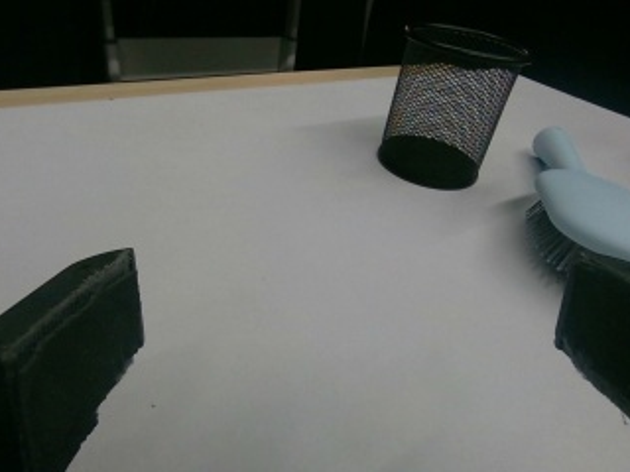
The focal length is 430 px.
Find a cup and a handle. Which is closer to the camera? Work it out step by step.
Cup: pixel (463, 63), depth ≈ 27.1 cm
Handle: pixel (552, 146), depth ≈ 36.0 cm
Comparison: 27.1 < 36.0
Closer: cup
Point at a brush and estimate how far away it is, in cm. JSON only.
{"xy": [591, 217], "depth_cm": 22.5}
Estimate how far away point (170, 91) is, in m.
0.400
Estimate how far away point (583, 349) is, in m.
0.080
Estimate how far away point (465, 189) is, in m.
0.330
